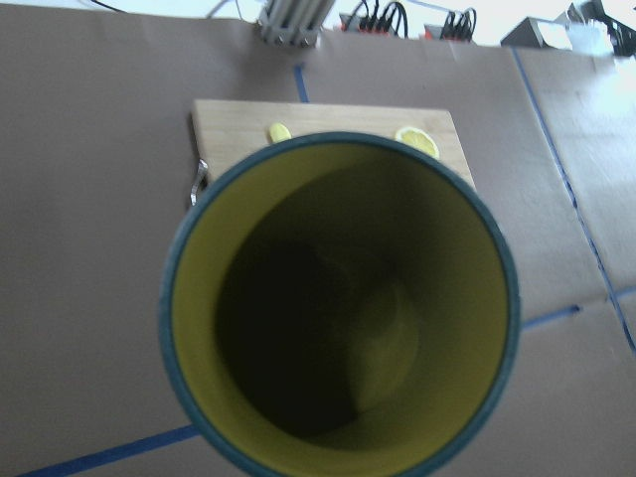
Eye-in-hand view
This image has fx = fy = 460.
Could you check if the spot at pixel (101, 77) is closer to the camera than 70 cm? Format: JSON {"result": true}
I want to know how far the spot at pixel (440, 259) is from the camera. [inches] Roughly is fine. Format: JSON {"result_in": 5}
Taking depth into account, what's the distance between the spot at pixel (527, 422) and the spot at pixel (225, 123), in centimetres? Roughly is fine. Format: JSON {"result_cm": 44}
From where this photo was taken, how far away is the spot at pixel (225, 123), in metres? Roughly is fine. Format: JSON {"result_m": 0.44}
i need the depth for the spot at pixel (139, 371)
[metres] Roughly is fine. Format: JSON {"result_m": 0.36}
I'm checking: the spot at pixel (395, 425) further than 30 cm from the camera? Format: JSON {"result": false}
